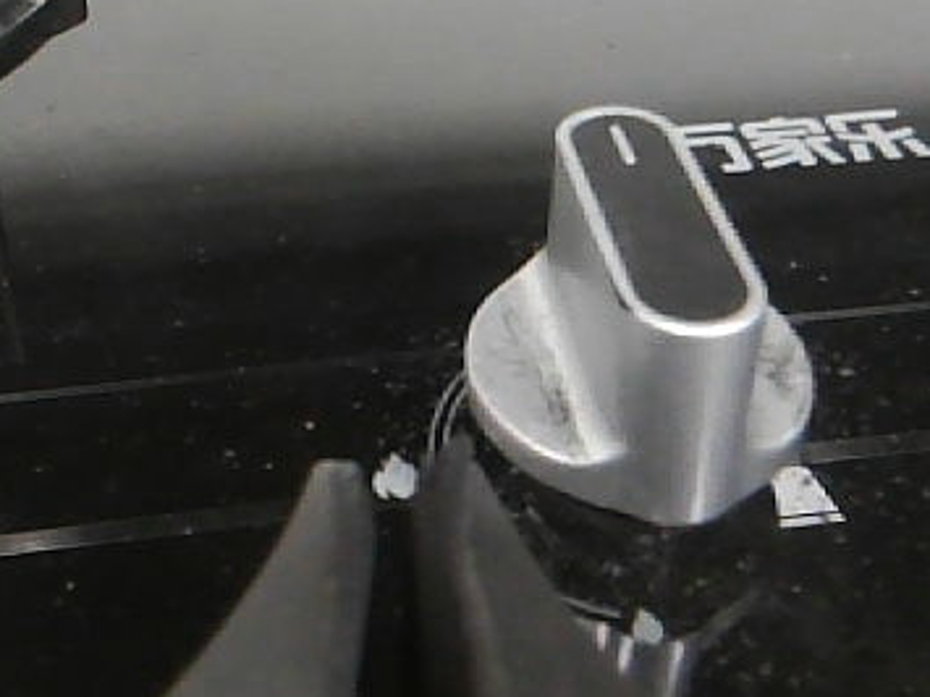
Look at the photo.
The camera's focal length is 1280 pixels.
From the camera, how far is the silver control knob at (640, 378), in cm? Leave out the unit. 13.6
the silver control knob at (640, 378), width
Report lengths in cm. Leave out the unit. 3.8
